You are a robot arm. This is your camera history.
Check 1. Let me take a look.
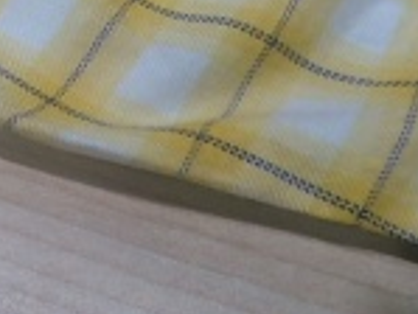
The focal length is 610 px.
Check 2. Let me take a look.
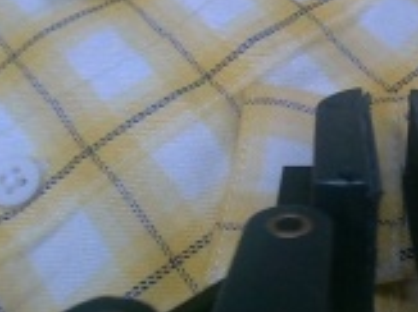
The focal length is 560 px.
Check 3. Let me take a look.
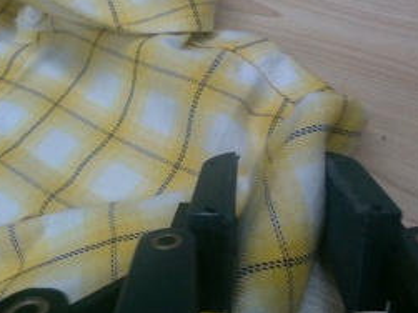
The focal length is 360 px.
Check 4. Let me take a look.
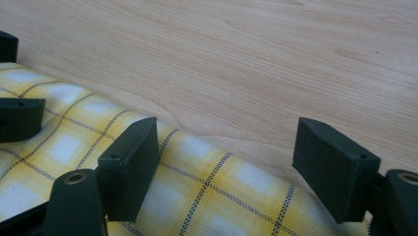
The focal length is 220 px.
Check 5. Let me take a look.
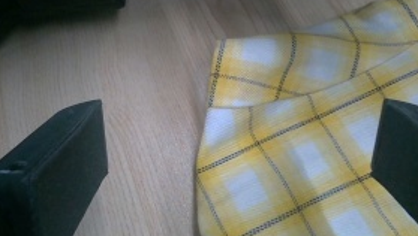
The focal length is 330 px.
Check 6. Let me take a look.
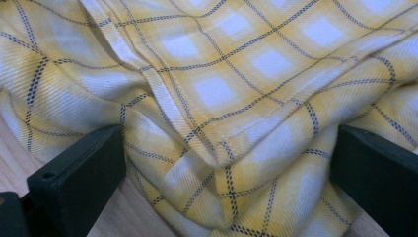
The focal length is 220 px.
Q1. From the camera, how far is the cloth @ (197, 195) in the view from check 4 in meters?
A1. Approximately 0.084 m.

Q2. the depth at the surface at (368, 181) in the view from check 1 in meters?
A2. That's 0.109 m.

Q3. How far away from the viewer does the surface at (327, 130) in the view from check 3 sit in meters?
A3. Roughly 0.089 m from the viewpoint.

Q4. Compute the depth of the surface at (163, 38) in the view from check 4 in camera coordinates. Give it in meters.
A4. Maybe 0.173 m.

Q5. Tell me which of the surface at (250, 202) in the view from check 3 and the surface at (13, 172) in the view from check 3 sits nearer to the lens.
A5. That's the surface at (250, 202) in the view from check 3.

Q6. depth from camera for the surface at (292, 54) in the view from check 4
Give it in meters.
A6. The camera is 0.159 m from the surface at (292, 54) in the view from check 4.

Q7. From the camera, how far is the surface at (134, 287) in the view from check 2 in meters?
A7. Maybe 0.115 m.

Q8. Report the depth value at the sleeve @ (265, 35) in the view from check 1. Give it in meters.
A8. About 0.121 m from the camera.

